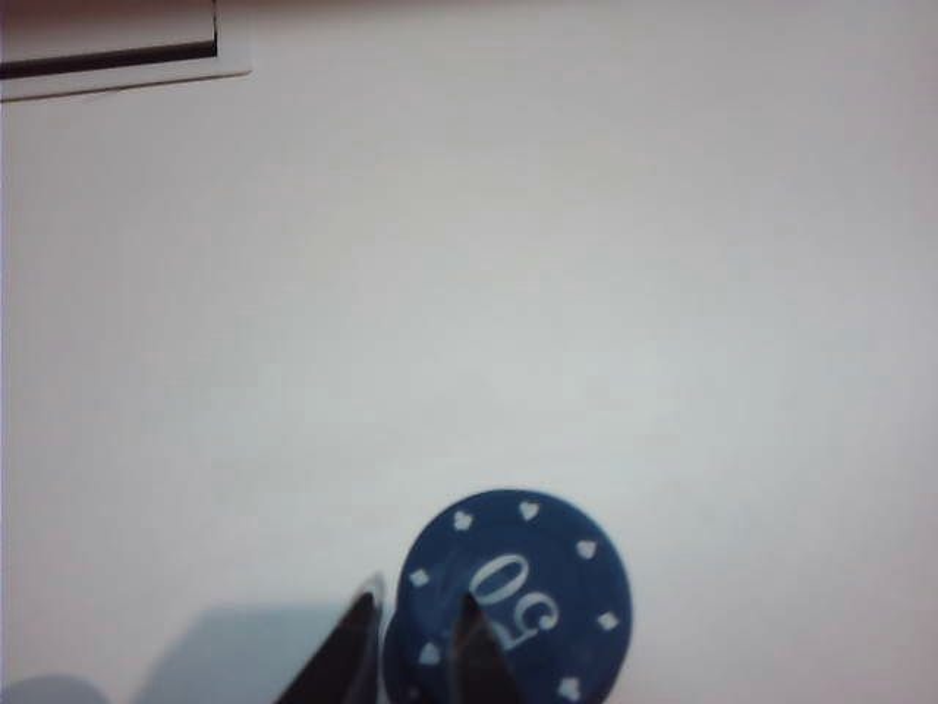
Give the straight-line distance between the chip near (516, 594) and the tool tip. I need it in mm. about 24 mm
